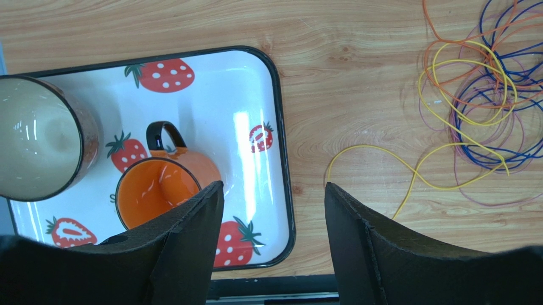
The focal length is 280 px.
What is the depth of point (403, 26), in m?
0.31
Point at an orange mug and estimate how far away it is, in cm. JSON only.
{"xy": [156, 197], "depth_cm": 32.3}
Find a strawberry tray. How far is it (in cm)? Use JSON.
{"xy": [282, 159], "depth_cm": 33.1}
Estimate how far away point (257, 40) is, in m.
0.32
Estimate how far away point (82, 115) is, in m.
0.29
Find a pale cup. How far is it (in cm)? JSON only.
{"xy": [38, 140], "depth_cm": 32.6}
